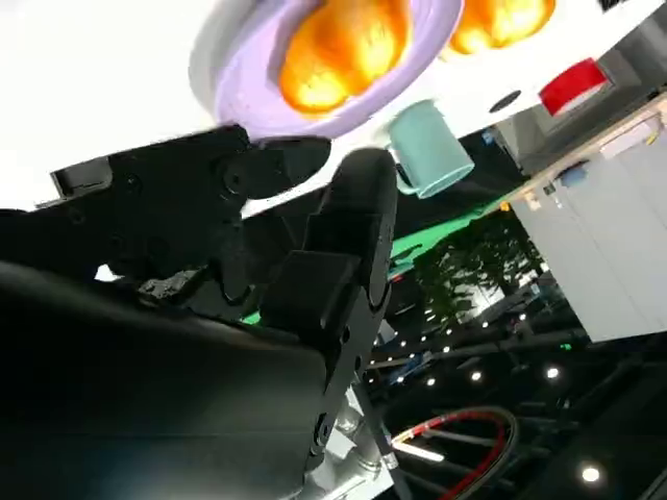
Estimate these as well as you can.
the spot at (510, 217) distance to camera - 424.8cm
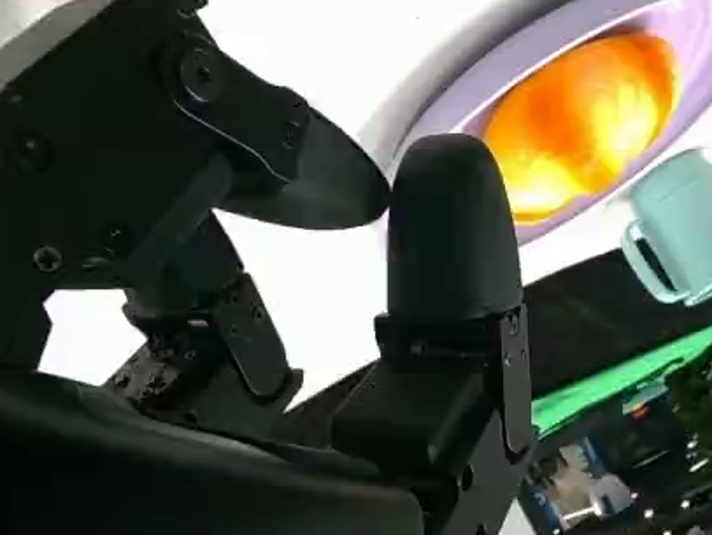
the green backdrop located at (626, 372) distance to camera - 98.9cm
